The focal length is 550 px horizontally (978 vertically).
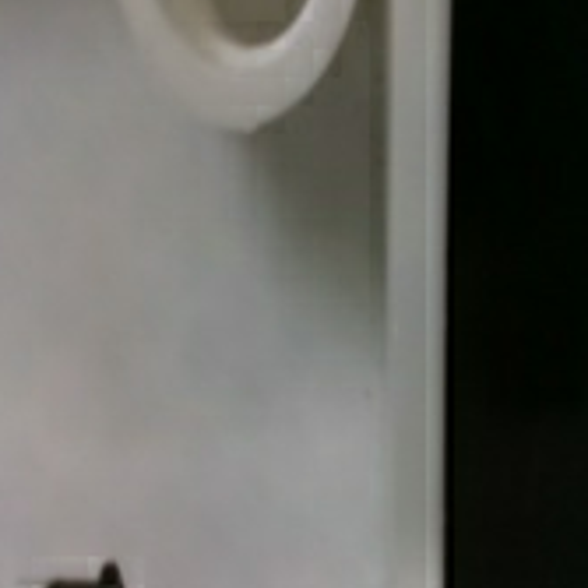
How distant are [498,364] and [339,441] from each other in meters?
0.032

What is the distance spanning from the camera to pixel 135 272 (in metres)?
0.109

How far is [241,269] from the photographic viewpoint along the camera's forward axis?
0.107 metres

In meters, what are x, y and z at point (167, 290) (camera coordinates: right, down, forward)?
(-0.024, 0.000, 0.108)

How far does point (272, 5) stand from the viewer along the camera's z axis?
0.100 metres

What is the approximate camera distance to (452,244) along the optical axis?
0.338ft

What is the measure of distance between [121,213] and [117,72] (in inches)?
0.57

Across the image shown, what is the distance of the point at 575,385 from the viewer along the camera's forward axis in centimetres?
10.4

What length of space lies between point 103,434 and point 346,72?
0.062m

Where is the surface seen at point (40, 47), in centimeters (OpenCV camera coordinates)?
(-4.6, -2.5, 10.5)

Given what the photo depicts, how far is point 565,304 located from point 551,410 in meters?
0.012

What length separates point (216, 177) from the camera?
105mm

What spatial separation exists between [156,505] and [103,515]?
11 mm

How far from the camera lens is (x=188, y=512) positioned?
113 mm

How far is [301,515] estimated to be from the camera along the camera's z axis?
0.111 meters

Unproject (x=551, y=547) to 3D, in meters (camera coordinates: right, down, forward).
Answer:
(0.051, 0.028, 0.108)

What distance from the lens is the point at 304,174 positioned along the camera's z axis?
10.4 cm

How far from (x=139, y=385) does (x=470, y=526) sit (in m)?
0.068
